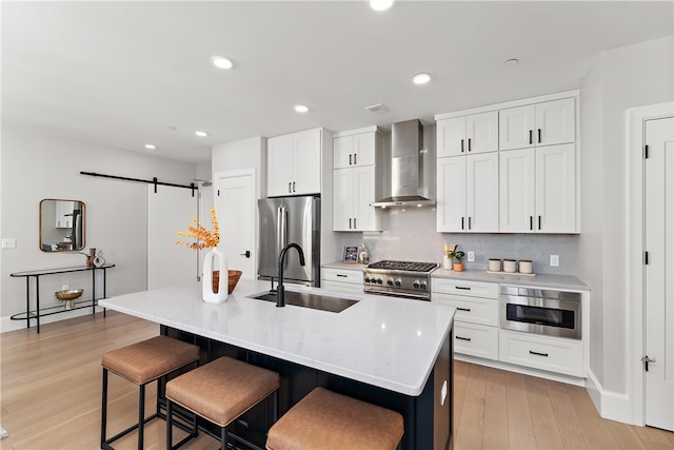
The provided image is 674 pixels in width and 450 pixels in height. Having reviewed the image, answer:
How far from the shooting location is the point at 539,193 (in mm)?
2986

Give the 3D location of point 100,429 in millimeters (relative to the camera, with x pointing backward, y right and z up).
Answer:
(-2109, -1624, -1404)

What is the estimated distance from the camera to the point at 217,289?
2.03 metres

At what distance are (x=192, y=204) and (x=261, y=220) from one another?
8.81 feet

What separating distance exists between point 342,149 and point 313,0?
238cm

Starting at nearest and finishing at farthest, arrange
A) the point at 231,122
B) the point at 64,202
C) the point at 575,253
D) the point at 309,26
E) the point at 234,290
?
the point at 309,26 → the point at 234,290 → the point at 575,253 → the point at 231,122 → the point at 64,202

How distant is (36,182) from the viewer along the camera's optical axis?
13.9 feet

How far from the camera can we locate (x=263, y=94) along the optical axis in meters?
2.98

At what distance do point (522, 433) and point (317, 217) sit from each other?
2.84 m

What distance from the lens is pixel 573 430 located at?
6.82ft

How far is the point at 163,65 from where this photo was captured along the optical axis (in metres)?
2.44

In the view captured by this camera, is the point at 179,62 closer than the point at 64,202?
Yes

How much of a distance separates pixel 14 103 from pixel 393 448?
464 centimetres

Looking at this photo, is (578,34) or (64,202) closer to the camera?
(578,34)

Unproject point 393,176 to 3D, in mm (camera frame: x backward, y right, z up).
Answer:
(-3730, 685, 589)

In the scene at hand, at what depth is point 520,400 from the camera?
2439 mm

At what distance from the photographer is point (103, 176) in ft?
16.0

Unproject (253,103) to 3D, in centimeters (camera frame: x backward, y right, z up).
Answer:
(-320, -87, 126)

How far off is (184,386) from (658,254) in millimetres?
3020

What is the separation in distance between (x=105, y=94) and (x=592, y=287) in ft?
15.4

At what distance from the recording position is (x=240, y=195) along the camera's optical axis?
14.7ft

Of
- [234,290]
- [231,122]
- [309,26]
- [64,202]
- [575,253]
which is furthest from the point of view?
[64,202]

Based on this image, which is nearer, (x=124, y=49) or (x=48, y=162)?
(x=124, y=49)
